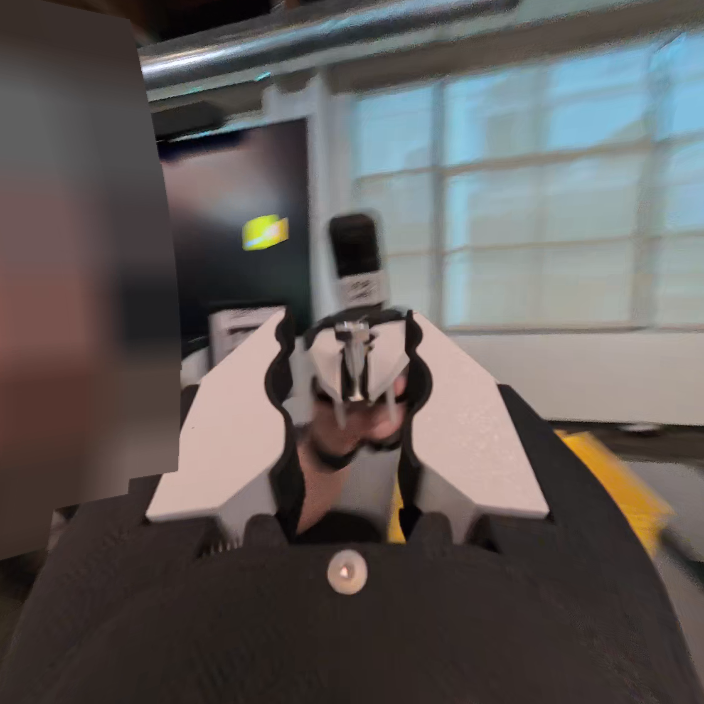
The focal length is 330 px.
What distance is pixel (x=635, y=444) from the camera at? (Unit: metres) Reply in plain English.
Pixel (x=635, y=444) has a depth from the camera of 2.363 metres.
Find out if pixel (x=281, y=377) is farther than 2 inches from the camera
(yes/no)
yes
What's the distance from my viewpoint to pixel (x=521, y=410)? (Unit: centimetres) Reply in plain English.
The camera sees pixel (x=521, y=410) at a depth of 8.4 centimetres.
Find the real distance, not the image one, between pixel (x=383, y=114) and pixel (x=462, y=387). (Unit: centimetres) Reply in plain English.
The actual distance between pixel (x=383, y=114) and pixel (x=462, y=387) is close to 335.5 centimetres.
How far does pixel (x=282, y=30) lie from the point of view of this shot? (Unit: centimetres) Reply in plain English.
From the viewpoint of this photo, pixel (x=282, y=30) is 206.9 centimetres away.
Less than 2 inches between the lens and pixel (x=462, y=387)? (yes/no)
no
